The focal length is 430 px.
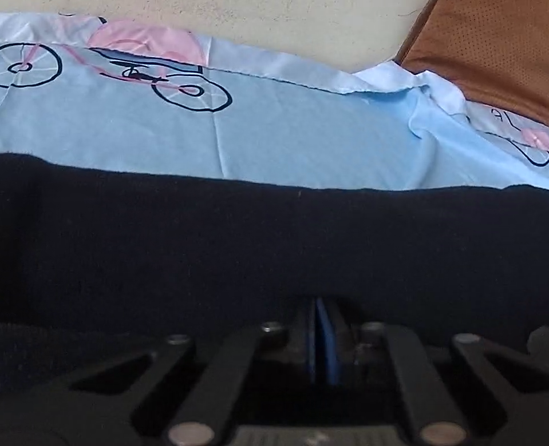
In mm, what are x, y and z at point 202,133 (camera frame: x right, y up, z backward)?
(-50, 61, -287)

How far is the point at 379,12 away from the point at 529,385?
1.454 ft

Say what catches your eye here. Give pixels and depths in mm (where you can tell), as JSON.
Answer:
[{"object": "dark navy garment", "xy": [192, 250]}, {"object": "light-blue cartoon sheet", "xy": [307, 125], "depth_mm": 342}]

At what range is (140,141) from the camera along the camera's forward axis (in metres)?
0.260

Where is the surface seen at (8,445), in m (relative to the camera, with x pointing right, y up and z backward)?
(-0.044, -0.036, -0.052)

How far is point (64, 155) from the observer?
9.10 inches

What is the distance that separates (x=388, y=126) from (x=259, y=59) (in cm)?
14.8

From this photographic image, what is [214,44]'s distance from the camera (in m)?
0.404

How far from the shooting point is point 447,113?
0.400 metres

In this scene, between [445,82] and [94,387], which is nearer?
[94,387]

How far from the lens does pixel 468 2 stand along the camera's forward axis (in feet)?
1.316

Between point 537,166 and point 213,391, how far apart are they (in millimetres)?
472

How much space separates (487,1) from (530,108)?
0.680 ft

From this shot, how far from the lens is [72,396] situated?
6.8cm

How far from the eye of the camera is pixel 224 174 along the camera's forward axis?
0.259 metres

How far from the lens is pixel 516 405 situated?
60 millimetres

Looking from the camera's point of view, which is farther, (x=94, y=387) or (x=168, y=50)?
(x=168, y=50)

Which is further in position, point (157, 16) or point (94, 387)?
point (157, 16)
